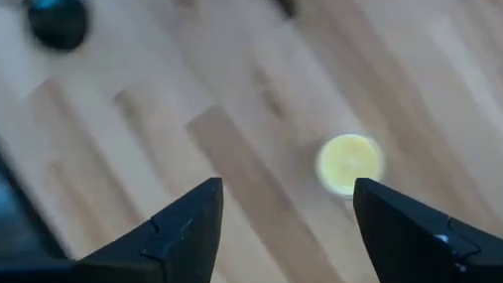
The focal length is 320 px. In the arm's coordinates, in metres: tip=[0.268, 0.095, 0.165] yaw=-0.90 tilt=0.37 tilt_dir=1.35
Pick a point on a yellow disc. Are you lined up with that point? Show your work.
Yellow disc: pixel (349, 163)
Where the gripper would land: (324, 140)
Error right in the picture ~ 0.021 m
Error up in the picture ~ -0.014 m
Picture right, in the arm's axes = (cos(yaw), sin(yaw)) = (cos(-0.90), sin(-0.90)) = (0.622, -0.783)
Picture up, in the arm's axes = (-sin(yaw), cos(yaw)) = (0.783, 0.622)
Move = error right * picture right + error up * picture up = 0.021 * (0.622, -0.783) + (-0.014) * (0.783, 0.622) = (0.002, -0.025) m
New position = tip + move = (0.268, 0.095) + (0.002, -0.025) = (0.270, 0.070) m
Length of the move = sqrt(0.002**2 + (-0.025)**2) = 0.025 m
Lined up (within 0.02 m)? 0.025 >= 0.02, so no
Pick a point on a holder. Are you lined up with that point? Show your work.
Holder: pixel (58, 13)
Where the gripper would land: (324, 140)
Error right in the picture ~ -0.240 m
Error up in the picture ~ 0.115 m
Picture right, in the arm's axes = (cos(yaw), sin(yaw)) = (cos(-0.90), sin(-0.90)) = (0.622, -0.783)
Picture up, in the arm's axes = (-sin(yaw), cos(yaw)) = (0.783, 0.622)
Move = error right * picture right + error up * picture up = -0.240 * (0.622, -0.783) + 0.115 * (0.783, 0.622) = (-0.059, 0.259) m
New position = tip + move = (0.268, 0.095) + (-0.059, 0.259) = (0.209, 0.354) m
Length of the move = sqrt((-0.059)**2 + 0.259**2) = 0.266 m
Lined up (within 0.02 m)? 0.266 >= 0.02, so no
